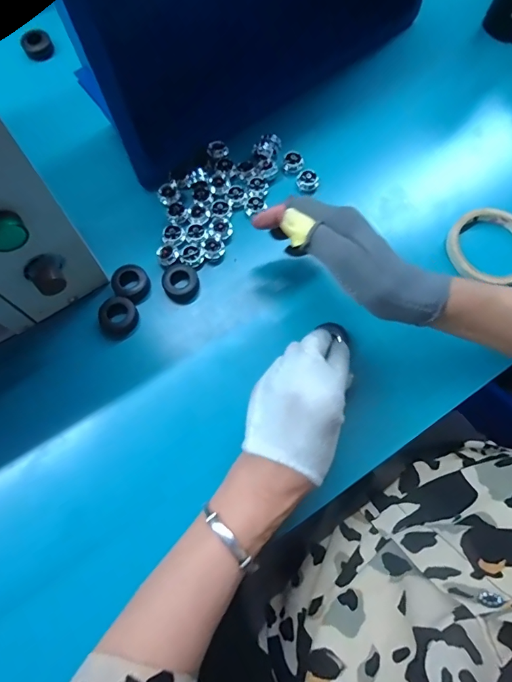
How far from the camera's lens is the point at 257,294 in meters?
0.44

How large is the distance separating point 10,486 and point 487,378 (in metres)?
0.46

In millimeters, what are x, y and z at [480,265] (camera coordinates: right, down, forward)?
(238, -80, 437)

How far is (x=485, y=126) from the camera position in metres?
0.50

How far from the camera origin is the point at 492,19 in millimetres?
534

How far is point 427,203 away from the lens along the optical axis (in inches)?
18.36

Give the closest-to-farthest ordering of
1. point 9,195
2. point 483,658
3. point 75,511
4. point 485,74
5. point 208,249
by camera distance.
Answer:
point 483,658 → point 9,195 → point 75,511 → point 208,249 → point 485,74

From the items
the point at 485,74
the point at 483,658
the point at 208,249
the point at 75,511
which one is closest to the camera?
the point at 483,658

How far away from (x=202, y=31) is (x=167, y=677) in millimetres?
793

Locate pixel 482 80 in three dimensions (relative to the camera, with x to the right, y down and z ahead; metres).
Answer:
(0.320, -0.368, 0.582)

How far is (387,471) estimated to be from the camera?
43.2cm

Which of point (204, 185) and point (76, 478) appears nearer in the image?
point (76, 478)

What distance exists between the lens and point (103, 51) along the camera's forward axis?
665 mm

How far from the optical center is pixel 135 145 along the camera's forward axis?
728mm

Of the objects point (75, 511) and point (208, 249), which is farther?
point (208, 249)

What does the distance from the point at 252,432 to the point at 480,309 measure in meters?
0.21

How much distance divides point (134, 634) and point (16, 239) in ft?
0.97

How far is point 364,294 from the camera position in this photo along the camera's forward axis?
0.33 meters

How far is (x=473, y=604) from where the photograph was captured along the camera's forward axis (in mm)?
223

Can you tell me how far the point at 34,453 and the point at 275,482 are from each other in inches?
9.29

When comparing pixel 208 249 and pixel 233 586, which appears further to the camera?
pixel 208 249

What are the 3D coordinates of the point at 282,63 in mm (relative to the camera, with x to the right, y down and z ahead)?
(41, -421, 625)

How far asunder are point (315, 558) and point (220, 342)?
9.35 inches
